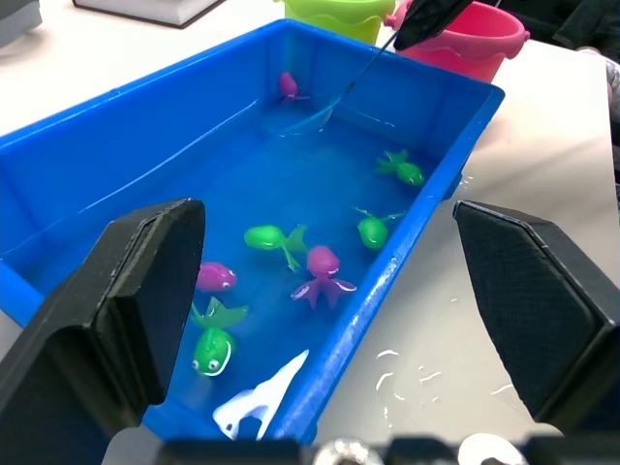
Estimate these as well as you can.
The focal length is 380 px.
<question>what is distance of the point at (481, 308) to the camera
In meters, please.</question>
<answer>0.086 meters</answer>
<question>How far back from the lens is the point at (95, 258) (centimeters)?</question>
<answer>6.2 centimeters</answer>
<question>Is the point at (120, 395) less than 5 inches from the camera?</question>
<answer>yes</answer>
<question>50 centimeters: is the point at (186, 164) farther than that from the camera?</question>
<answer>no</answer>
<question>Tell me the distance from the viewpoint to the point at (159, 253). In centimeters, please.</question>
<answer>6.5 centimeters</answer>
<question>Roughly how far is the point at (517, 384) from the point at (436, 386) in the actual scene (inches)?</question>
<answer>5.2 inches</answer>
